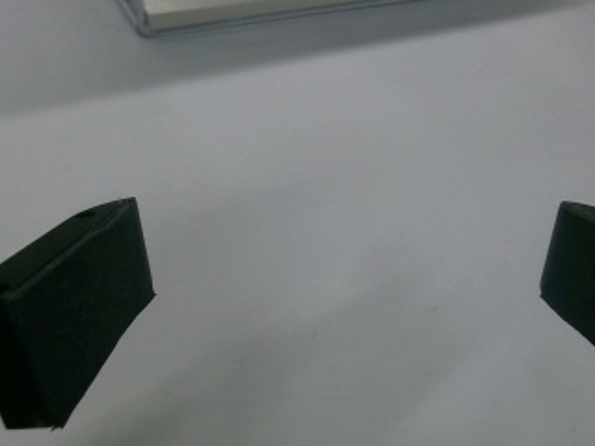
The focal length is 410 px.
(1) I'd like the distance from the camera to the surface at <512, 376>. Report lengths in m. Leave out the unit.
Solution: 0.142
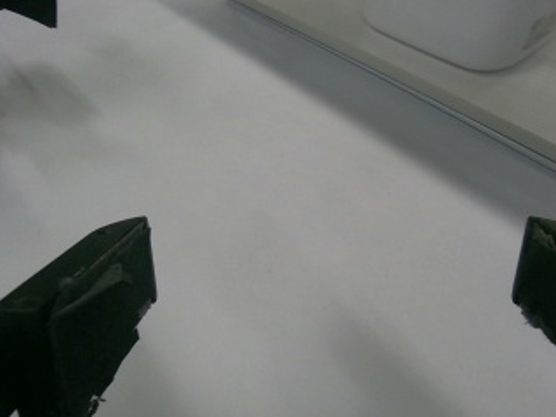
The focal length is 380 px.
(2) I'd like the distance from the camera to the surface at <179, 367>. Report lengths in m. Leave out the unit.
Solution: 0.161
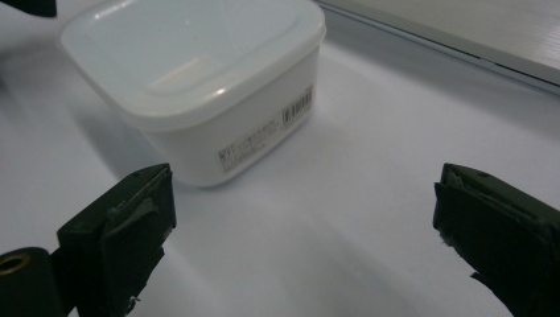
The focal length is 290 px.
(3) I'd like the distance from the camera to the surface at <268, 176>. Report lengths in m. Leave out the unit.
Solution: 0.166
